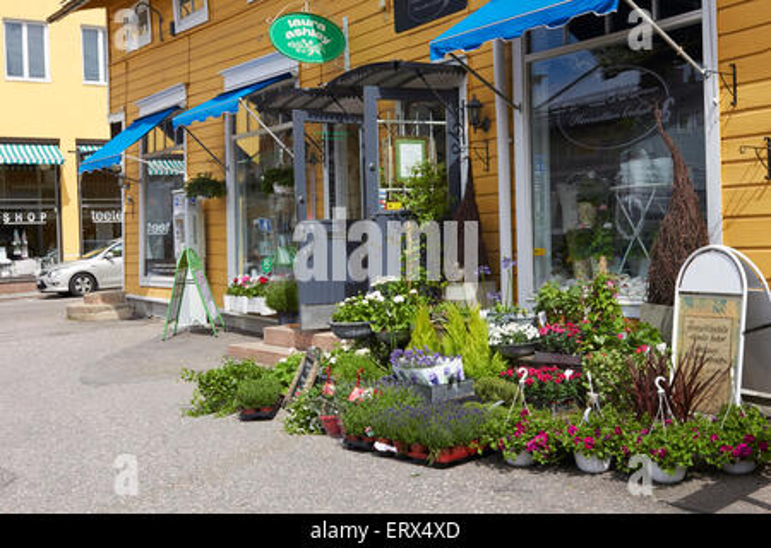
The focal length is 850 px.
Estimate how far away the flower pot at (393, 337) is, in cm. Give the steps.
Endpoints: (377, 339), (411, 336)
Actual size ≈ 29.7 cm
Size in pixels = √((411 − 377)² + (339 − 336)²) = 34 px
Depth = focal length × actual size / size in pixels = 850 × 29.7 / 34 = 742.5 cm
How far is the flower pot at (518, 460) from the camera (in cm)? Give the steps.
Endpoints: (506, 462), (532, 456)
Actual size ≈ 16.5 cm
Size in pixels = √((532 − 506)² + (462 − 456)²) = 27 px
Depth = focal length × actual size / size in pixels = 850 × 16.5 / 27 = 519.4 cm
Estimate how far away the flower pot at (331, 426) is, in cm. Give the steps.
Endpoints: (332, 414), (332, 437)
Actual size ≈ 17.4 cm
Size in pixels = 437 − 414 = 23 px
Depth = focal length × actual size / size in pixels = 850 × 17.4 / 23 = 643.0 cm
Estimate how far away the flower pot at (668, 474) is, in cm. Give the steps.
Endpoints: (651, 471), (686, 476)
Actual size ≈ 19.8 cm
Size in pixels = √((686 − 651)² + (476 − 471)²) = 35 px
Depth = focal length × actual size / size in pixels = 850 × 19.8 / 35 = 480.9 cm
